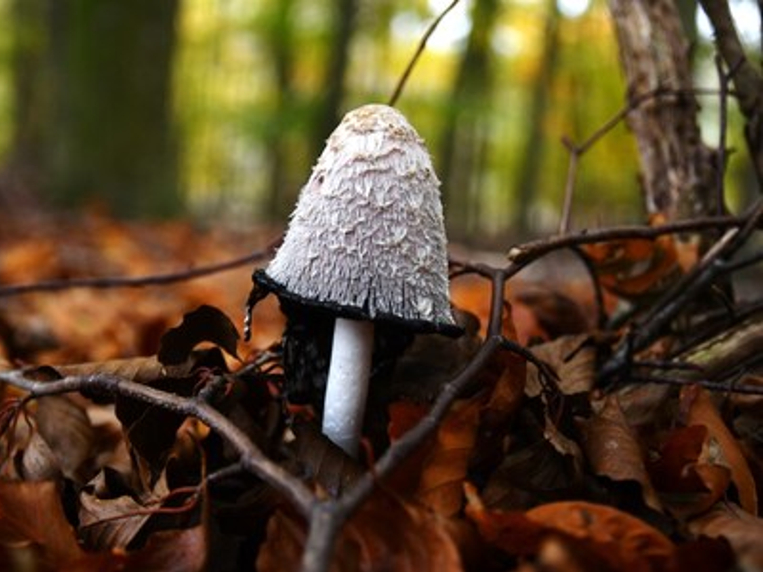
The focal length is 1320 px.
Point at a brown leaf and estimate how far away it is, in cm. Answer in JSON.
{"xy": [371, 540], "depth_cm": 38.7}
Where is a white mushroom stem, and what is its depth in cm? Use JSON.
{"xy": [348, 382], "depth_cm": 47.3}
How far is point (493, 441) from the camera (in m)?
0.467
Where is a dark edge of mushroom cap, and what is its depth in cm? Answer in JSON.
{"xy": [353, 309], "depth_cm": 43.9}
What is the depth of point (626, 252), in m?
0.598
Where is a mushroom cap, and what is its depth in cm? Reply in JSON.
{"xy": [369, 229], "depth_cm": 44.3}
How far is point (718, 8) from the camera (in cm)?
56.0
